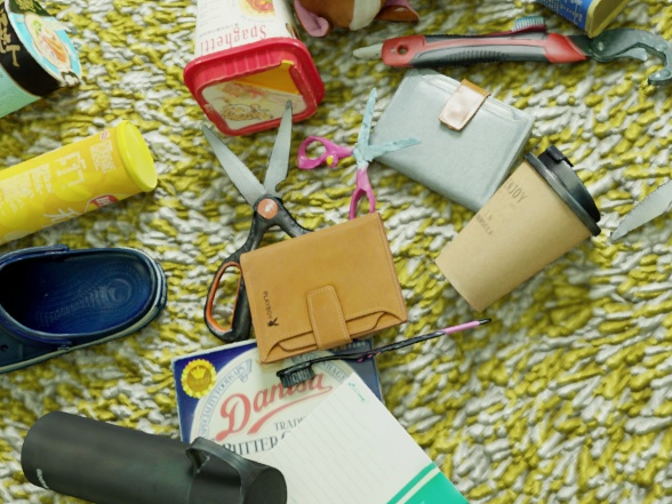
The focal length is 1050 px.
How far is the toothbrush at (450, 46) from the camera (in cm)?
100.0
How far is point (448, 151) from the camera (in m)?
0.943
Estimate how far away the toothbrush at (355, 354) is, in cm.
88.4
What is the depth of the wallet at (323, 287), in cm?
90.3
